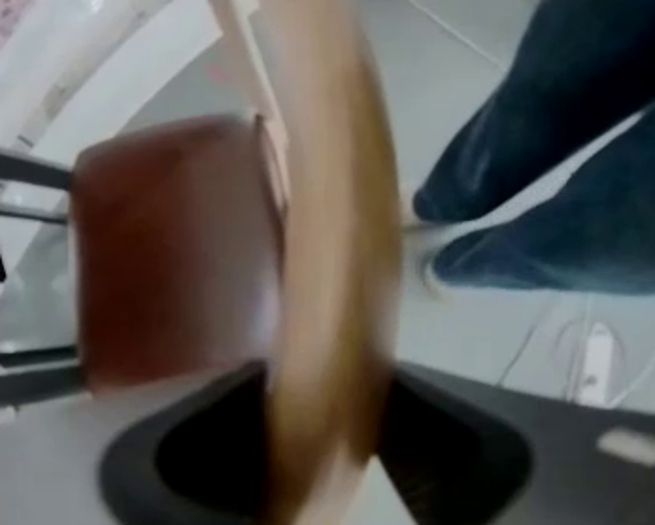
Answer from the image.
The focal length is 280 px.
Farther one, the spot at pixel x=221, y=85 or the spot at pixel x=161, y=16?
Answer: The spot at pixel x=161, y=16, I'd say.
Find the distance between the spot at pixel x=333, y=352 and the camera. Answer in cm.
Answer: About 8.1 cm from the camera.
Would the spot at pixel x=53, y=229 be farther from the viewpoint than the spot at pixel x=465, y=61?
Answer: Yes.
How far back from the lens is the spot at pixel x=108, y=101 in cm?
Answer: Its depth is about 91.8 cm.
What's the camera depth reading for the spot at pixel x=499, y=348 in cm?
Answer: Estimated at 68.3 cm.
